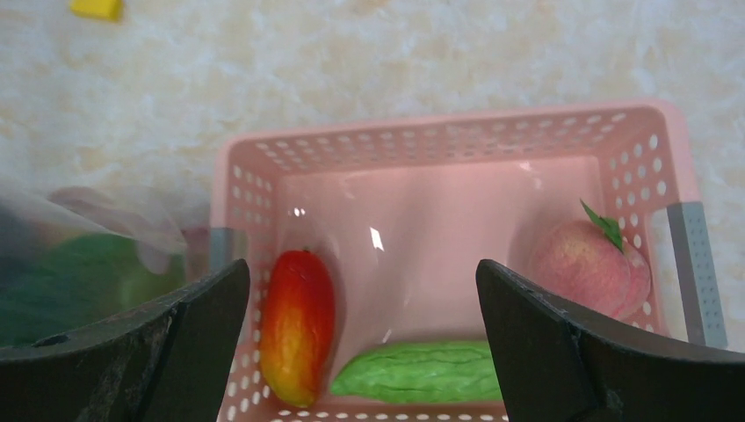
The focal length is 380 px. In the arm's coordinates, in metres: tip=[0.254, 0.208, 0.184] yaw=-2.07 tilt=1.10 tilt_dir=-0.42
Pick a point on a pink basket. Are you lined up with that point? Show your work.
Pink basket: pixel (440, 145)
Spot straight below the gripper: (398, 283)
Error right in the image: about 0.037 m
Error up in the image: about 0.098 m
Image right, in the arm's axes = (cos(yaw), sin(yaw)) = (cos(-2.07), sin(-2.07)) = (-0.479, -0.878)
Image up, in the arm's axes = (-sin(yaw), cos(yaw)) = (0.878, -0.479)
Move = error right * image right + error up * image up = 0.037 * (-0.479, -0.878) + 0.098 * (0.878, -0.479) = (0.068, -0.079) m
Goal = tip + move = (0.254, 0.208) + (0.068, -0.079) = (0.322, 0.129) m
Length of the move = sqrt(0.068^2 + (-0.079)^2) = 0.104 m
Lined up (within 0.02 m)? 0.104 >= 0.02, so no
